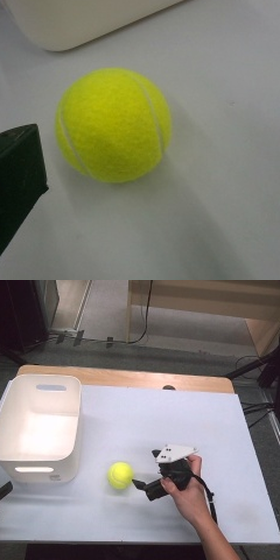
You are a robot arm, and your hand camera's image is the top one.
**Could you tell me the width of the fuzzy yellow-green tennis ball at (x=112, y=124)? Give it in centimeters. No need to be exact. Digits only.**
6

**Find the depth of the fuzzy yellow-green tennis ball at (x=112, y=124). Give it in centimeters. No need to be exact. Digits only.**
13

